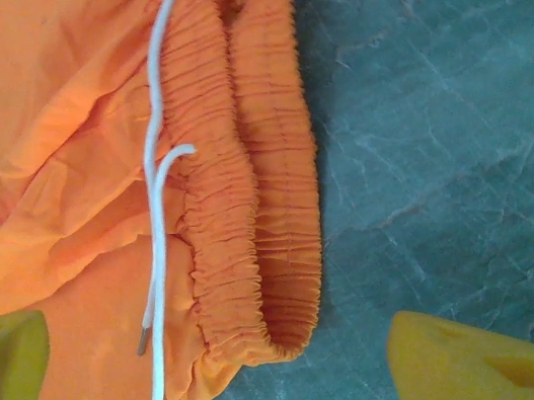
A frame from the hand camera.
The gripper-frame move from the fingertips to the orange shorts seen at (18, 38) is one hundred forty-two millimetres left, forty-two millimetres up and two hundred twenty-seven millimetres forward.
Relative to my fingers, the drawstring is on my left.
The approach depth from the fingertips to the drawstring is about ninety-three millimetres.
